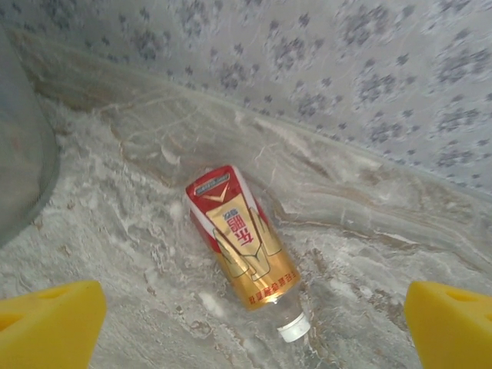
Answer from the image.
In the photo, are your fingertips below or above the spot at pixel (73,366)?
Above.

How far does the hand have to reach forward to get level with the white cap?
131 mm.

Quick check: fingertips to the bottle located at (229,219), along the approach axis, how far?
182 mm.

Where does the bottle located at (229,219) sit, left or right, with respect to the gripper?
Left.

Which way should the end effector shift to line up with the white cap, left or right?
Right.

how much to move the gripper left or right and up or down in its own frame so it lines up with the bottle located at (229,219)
23 mm to the left; 85 mm down.

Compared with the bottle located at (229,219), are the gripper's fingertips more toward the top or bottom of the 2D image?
Bottom.

